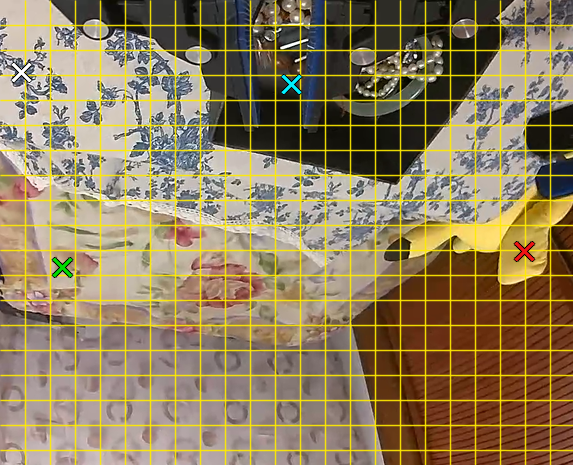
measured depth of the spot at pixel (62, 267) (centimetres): 79.8
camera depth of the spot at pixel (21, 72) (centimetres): 14.9
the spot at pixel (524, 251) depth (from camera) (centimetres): 52.3
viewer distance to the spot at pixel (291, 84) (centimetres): 20.3
